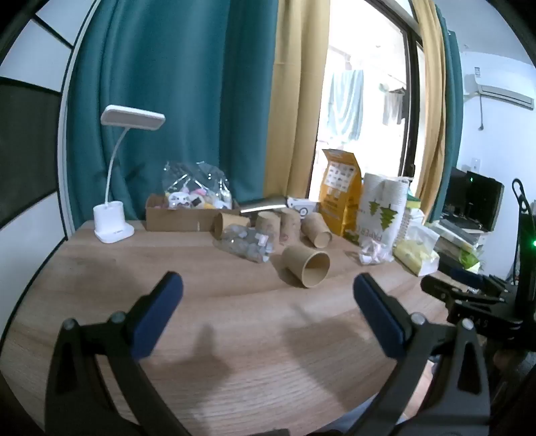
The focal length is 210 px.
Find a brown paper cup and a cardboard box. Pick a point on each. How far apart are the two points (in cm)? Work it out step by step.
Brown paper cup: at (315, 227), depth ~ 53.2 cm
Cardboard box: at (160, 218), depth ~ 48.6 cm
Gap in the image plane ~ 40.3 cm
Depth gap = 53.2 - 48.6 = 4.6 cm
Straight-line distance = sqrt(gap in the image plane**2 + depth gap**2) = sqrt(40.3**2 + 4.6**2) = 40.6 cm
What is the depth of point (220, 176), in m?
0.585
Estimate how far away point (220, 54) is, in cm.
47.7
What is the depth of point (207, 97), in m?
0.523
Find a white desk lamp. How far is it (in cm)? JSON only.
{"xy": [112, 227], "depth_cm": 41.6}
